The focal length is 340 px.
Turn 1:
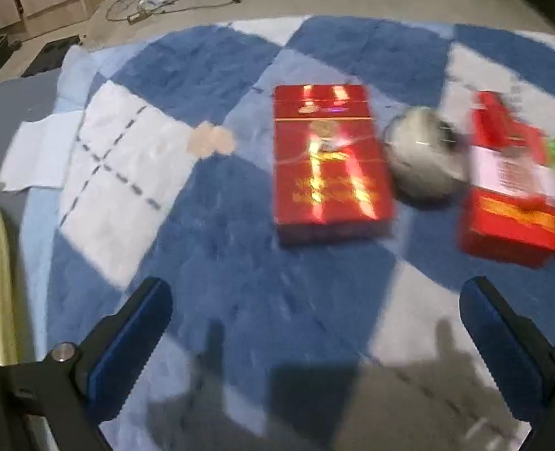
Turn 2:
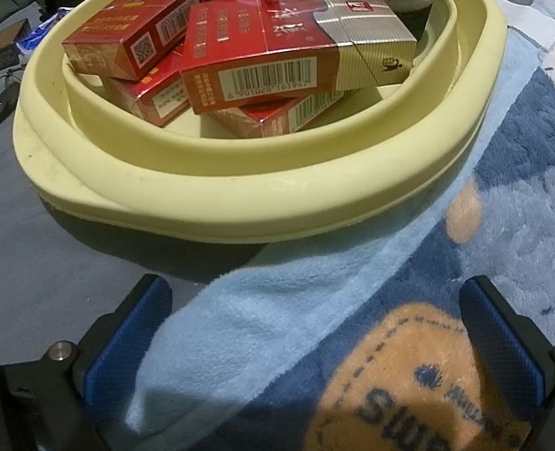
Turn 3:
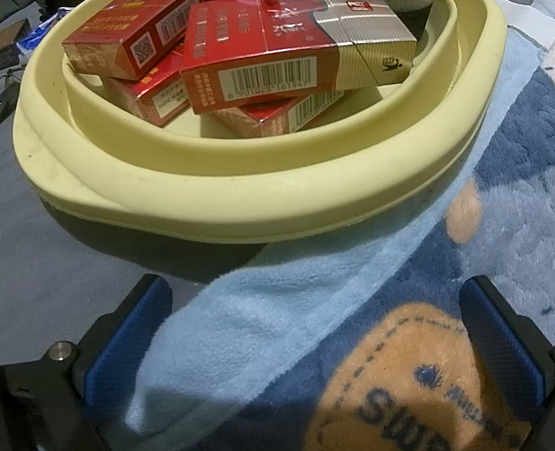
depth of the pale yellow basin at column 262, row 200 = 9 cm.
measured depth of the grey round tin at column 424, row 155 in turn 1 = 15 cm.
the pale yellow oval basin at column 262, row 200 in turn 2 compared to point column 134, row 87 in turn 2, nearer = The pale yellow oval basin at column 262, row 200 in turn 2.
